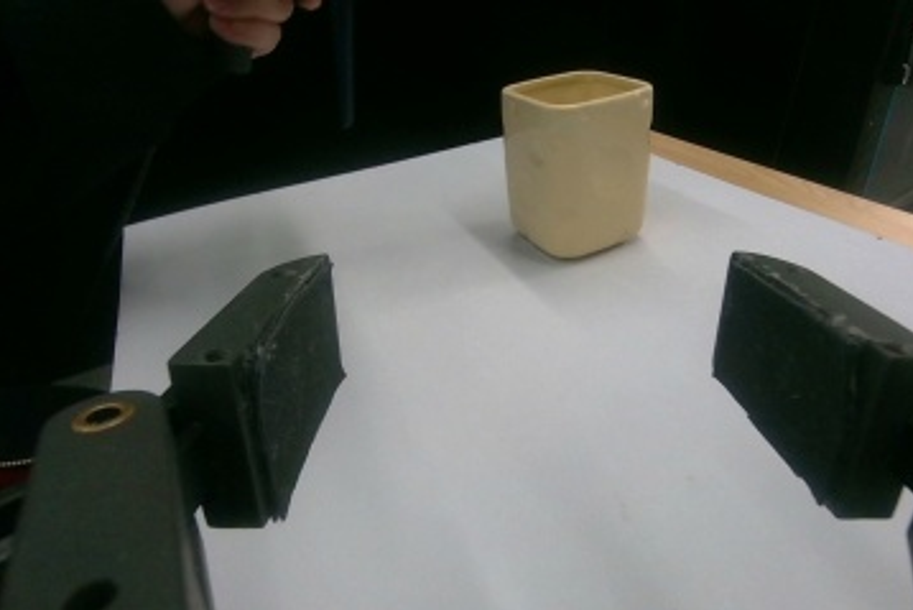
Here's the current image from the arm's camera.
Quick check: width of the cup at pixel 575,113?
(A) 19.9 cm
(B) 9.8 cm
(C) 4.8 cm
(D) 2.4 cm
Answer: B
